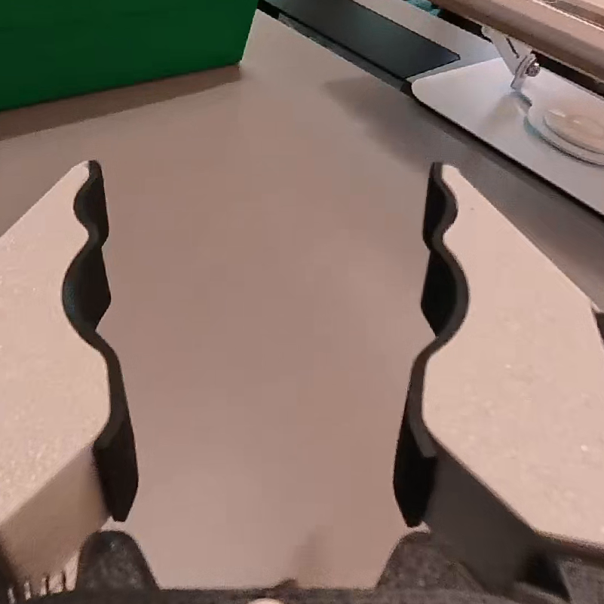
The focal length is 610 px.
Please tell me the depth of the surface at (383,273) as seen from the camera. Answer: Roughly 30.0 centimetres.
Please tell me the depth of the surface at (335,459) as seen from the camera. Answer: Roughly 22.7 centimetres.
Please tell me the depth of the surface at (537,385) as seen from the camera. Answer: Roughly 8.1 centimetres.
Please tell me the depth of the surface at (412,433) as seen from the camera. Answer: Roughly 7.6 centimetres.
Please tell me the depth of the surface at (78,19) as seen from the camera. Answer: Roughly 30.3 centimetres.
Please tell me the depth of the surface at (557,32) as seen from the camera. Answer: Roughly 30.2 centimetres.
